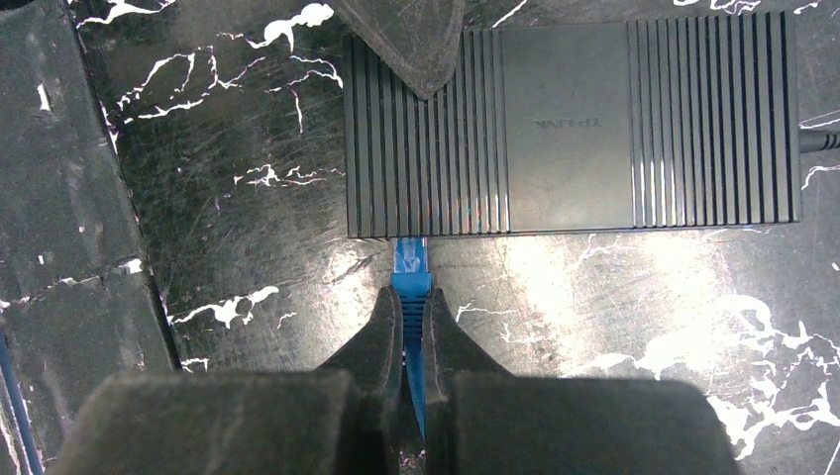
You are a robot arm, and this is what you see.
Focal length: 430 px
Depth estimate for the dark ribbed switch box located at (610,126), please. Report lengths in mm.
132 mm
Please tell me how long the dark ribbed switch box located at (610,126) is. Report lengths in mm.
139 mm
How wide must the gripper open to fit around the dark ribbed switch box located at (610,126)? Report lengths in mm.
65 mm
